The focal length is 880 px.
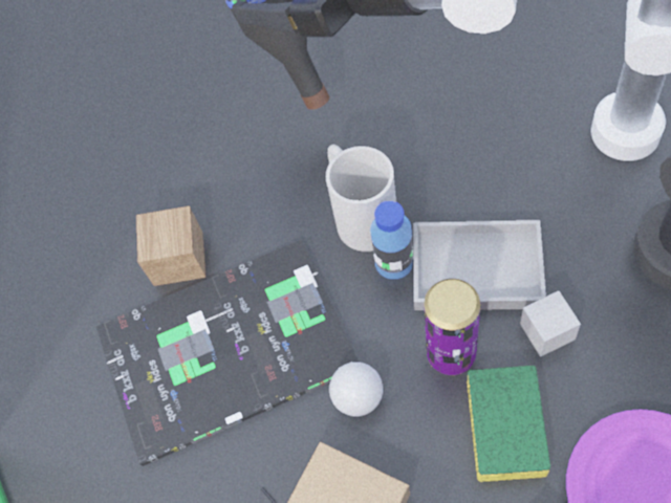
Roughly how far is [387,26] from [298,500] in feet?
2.066

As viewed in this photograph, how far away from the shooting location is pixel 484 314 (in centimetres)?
95.9

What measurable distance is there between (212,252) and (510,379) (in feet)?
1.227

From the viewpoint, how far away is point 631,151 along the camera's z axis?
1.008 meters

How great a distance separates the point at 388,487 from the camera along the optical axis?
843 mm

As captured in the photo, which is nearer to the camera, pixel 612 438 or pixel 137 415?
pixel 612 438

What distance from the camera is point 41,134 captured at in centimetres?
114.1

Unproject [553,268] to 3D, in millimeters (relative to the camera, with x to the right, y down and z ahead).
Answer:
(242, 19, 975)

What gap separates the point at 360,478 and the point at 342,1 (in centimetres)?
45.5

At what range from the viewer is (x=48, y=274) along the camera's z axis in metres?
1.044

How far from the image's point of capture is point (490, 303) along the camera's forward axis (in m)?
0.947

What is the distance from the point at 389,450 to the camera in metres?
0.902

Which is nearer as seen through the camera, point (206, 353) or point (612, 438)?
point (612, 438)

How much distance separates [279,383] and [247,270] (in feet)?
0.462

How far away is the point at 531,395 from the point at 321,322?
0.238 metres

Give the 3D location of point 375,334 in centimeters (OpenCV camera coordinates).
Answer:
(4.4, 9.1, 96.2)

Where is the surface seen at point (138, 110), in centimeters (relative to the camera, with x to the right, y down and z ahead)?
(-25.1, -18.0, 114.2)

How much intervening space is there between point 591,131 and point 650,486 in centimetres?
42.2

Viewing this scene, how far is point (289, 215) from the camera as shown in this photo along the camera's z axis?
104.5 cm

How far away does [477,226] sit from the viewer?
3.248ft
